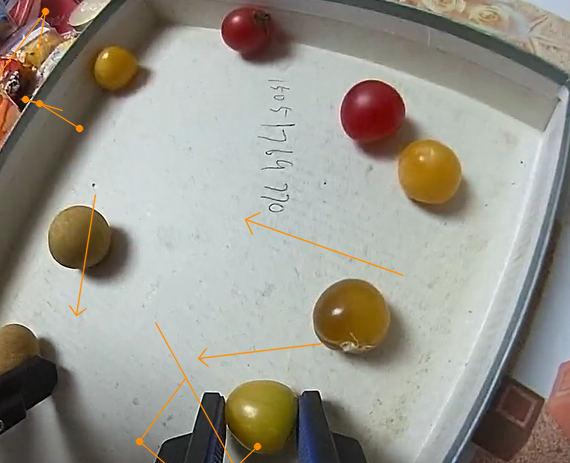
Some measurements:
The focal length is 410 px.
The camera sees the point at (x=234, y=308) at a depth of 13.7 centimeters.
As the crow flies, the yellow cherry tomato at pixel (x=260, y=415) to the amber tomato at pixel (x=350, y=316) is 3.7 centimeters.
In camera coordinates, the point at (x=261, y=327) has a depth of 13.3 centimeters.
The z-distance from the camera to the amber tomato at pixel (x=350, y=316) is 11.0 centimeters.
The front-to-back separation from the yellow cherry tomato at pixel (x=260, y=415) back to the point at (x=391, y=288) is 2.6 centimeters.
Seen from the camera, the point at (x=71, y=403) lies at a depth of 13.7 centimeters.
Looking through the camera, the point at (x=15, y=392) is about 11.5 centimeters away.
